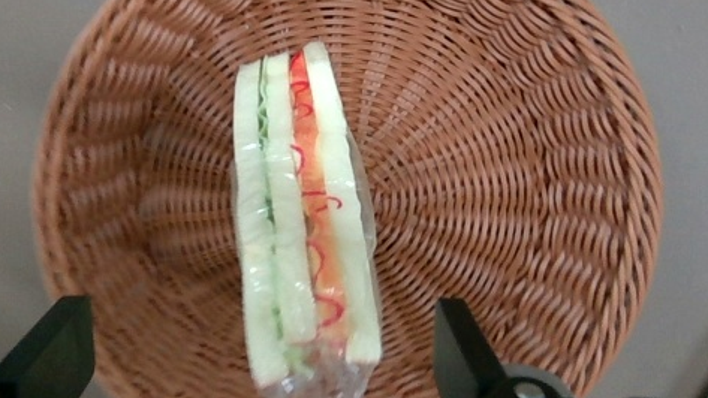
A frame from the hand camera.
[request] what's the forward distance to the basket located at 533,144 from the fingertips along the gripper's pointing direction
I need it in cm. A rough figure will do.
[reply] about 15 centimeters
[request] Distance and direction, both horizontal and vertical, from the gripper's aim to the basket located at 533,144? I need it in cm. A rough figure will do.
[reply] right: 13 centimeters, then up: 2 centimeters
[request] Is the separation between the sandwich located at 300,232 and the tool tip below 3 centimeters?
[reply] no
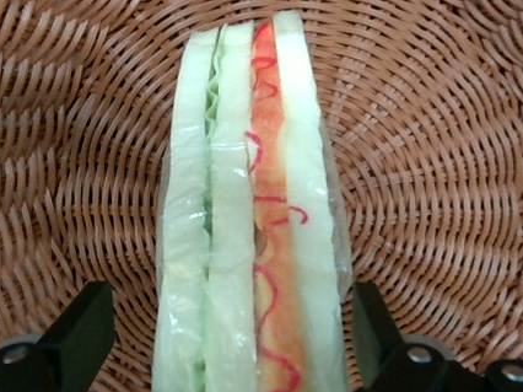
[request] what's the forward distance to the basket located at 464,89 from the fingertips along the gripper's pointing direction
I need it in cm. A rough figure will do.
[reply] about 5 centimeters
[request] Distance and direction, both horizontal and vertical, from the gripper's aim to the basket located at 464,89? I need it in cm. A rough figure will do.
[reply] right: 10 centimeters, then up: 7 centimeters
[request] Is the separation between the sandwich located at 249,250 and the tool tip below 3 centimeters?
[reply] no
